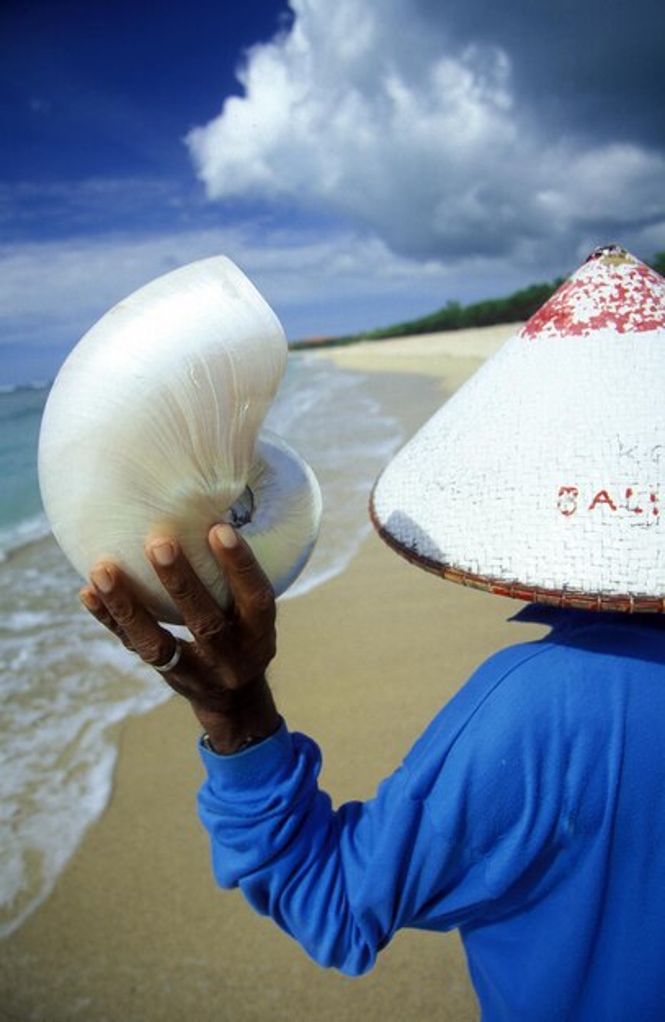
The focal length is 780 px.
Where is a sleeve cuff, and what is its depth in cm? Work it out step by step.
Position in the image: (249, 763)
Endpoints: (208, 777), (293, 750)
Span in pixels = sqrt((293 - 208)**2 + (777 - 750)**2) = 89 px
True span ~ 5.7 cm
Distance = focal length * true span / span in pixels = 780 * 5.7 / 89 = 50.0 cm
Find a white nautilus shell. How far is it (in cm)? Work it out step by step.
Position in the image: (177, 436)
Endpoints: (174, 622), (183, 266)
Span in pixels = sqrt((183 - 174)**2 + (622 - 266)**2) = 356 px
True span ~ 21.2 cm
Distance = focal length * true span / span in pixels = 780 * 21.2 / 356 = 46.4 cm
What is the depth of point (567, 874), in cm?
47.7
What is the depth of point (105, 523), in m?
0.46
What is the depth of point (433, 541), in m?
0.51
